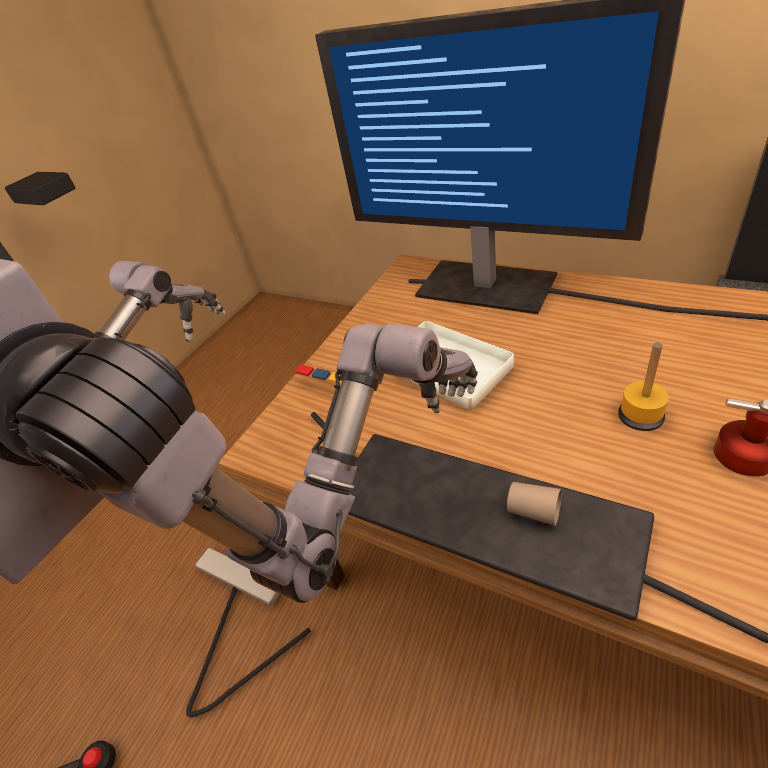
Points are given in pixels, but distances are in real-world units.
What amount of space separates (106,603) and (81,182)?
5.781ft

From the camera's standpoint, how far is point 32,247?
6.999ft

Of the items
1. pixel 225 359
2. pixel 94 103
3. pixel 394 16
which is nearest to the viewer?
pixel 394 16

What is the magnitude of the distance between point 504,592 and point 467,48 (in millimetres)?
1203

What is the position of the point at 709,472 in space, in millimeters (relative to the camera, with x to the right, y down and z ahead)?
(654, 178, 1028)

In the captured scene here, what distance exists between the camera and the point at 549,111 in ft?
3.943

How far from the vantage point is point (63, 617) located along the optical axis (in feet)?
6.124

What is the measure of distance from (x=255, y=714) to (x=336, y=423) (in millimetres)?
1273

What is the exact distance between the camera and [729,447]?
3.303 ft

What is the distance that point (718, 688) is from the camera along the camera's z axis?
1376mm

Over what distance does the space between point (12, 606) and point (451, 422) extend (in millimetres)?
1873

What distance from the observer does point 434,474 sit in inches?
44.10

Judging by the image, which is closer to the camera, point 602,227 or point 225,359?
point 602,227

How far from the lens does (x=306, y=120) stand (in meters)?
2.370

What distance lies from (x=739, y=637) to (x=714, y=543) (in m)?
0.165

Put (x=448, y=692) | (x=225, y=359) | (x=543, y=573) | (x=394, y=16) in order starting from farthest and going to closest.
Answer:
(x=225, y=359), (x=394, y=16), (x=448, y=692), (x=543, y=573)

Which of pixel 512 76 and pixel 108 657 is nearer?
pixel 512 76

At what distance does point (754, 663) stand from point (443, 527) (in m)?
0.527

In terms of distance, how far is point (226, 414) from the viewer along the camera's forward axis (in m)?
2.538

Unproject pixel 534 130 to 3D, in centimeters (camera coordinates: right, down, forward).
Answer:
(36.6, -61.7, 124.4)

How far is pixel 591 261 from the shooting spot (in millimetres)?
2182

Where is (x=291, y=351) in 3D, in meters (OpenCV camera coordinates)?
(-0.512, -0.180, 2.834)

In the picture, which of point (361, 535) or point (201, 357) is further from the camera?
point (201, 357)
